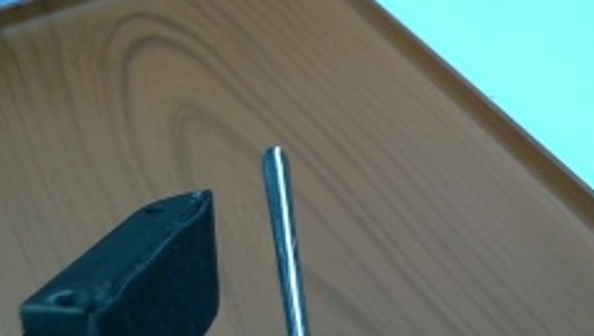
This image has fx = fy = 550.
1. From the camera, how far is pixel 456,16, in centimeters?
Pixel 456,16 sits about 31.3 centimeters away.
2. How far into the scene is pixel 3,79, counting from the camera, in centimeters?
The camera is 31.8 centimeters from pixel 3,79.
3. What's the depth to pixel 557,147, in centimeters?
Approximately 23.9 centimeters.
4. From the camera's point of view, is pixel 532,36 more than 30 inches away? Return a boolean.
False
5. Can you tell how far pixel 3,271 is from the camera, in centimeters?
Depth: 23.5 centimeters.
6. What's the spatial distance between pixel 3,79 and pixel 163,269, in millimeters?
About 282 millimeters, straight-line.
